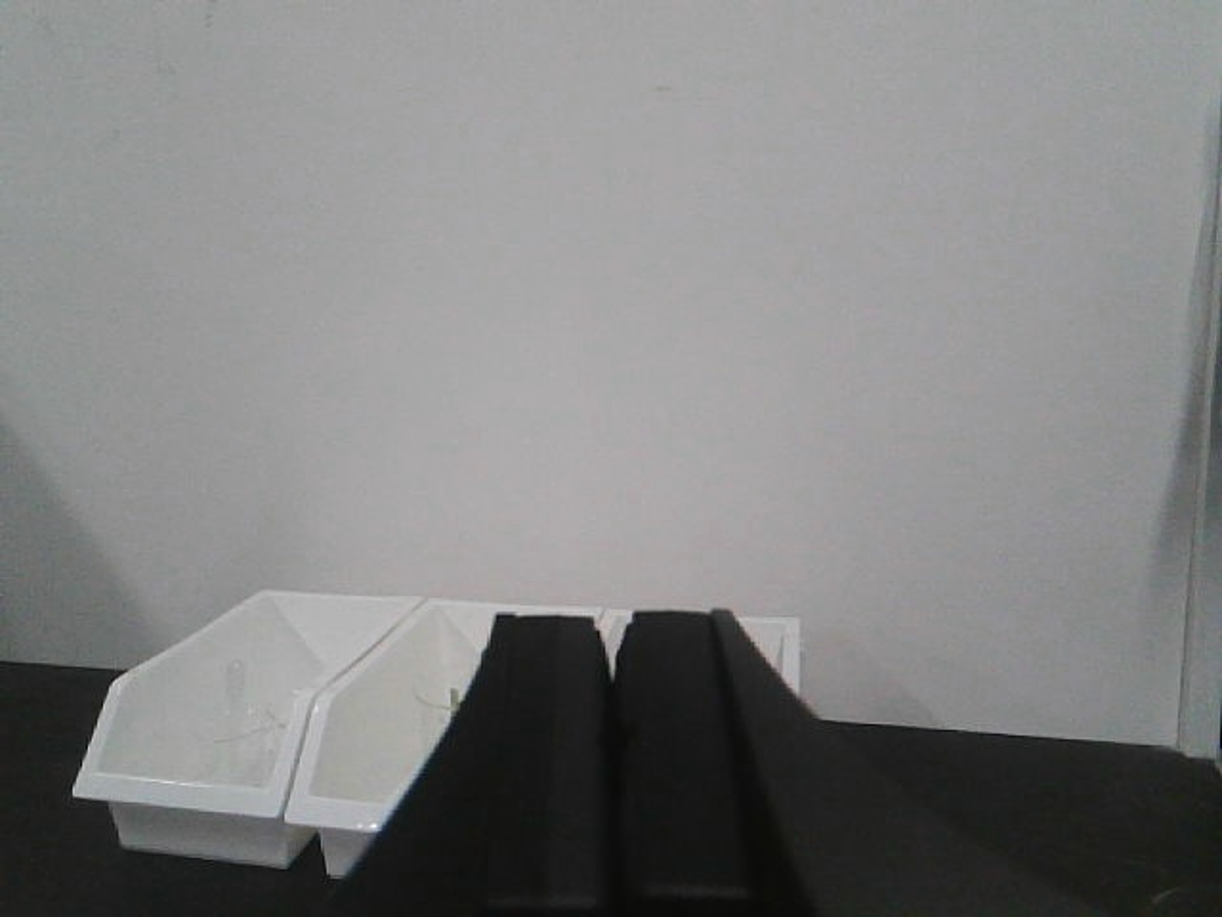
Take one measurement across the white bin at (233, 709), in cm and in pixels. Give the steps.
Actual size ≈ 23.8 cm
Endpoints: (168, 851), (288, 593)
Apparent size = √((288 − 168)² + (851 − 593)²) = 285 px
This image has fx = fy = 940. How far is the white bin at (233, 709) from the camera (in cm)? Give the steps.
Depth = focal length × actual size / apparent size = 940 × 23.8 / 285 = 78.5 cm
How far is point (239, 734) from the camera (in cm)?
75.2
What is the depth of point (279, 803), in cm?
60.1
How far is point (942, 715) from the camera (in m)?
0.786
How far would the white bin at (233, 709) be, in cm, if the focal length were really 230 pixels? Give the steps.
Depth = focal length × actual size / apparent size = 230 × 23.8 / 285 = 19.2 cm
